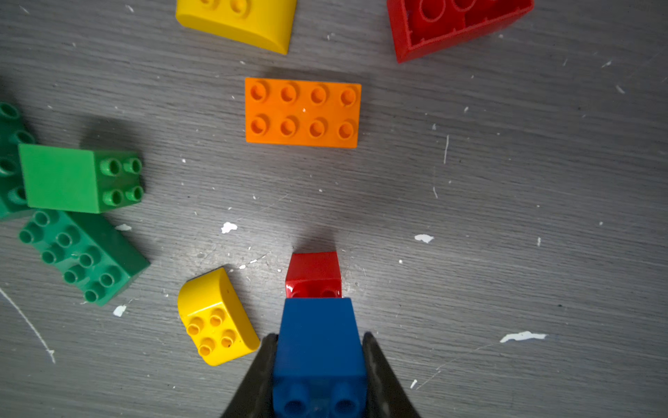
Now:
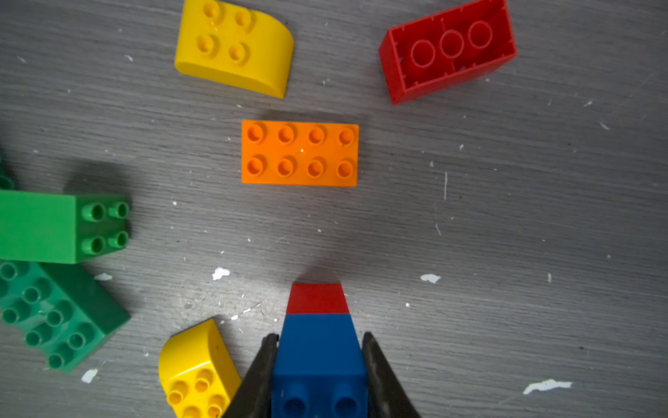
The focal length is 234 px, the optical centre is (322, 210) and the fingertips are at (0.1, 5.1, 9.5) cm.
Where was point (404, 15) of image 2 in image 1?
out of view
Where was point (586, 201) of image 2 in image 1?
[587, 169]
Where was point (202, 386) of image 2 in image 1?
[215, 321]
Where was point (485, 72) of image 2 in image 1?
[499, 28]
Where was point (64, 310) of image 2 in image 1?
[93, 254]
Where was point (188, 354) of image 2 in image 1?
[203, 296]
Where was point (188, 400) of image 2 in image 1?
[204, 332]
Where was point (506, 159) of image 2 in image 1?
[511, 123]
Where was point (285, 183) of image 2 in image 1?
[288, 143]
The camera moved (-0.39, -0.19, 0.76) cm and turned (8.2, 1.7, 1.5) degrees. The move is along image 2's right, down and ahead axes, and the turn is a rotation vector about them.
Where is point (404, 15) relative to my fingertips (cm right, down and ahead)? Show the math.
Same point in image 1: out of view, so can't triangulate
Estimated depth ≈ 13.8 cm
Right of the camera ≈ 4.9 cm
Down from the camera ≈ -10.8 cm
Offset = (right, down, depth) - fingertips = (4.9, -10.8, 13.8) - (0.1, 5.1, 9.5) = (4.8, -15.9, 4.3) cm
Is that point where the fingertips would close? no
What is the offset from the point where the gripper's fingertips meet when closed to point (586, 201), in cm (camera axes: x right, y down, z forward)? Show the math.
Same point in image 1: (587, 169)
Lens distortion: small
Corrected for the turn = (587, 169) rotated by (-8.2, -1.7, -1.5) degrees = (567, 197)
Parallax in x = 567 - 586 = -19 px
Pixels from centre = 567 - 322 = 245 px
Depth = (focal length × move right - pixels from centre × move ahead) / parallax = (234 × (-0.39) - 245 × 0.76) / (-19) = (-91.26 - 186.2) / (-19) = -277.46 / (-19) = 14.6 cm
Right of the camera = (x - centre x) × depth / focal length = (586 - 322) × 14.6 / 234 = 16.5 cm
Down from the camera = (y - centre y) × depth / focal length = (201 - 210) × 14.6 / 234 = -0.6 cm
Offset = (right, down, depth) - fingertips = (16.5, -0.6, 14.6) - (0.1, 5.1, 9.5) = (16.4, -5.7, 5.1) cm
Is that point where the fingertips would close? no
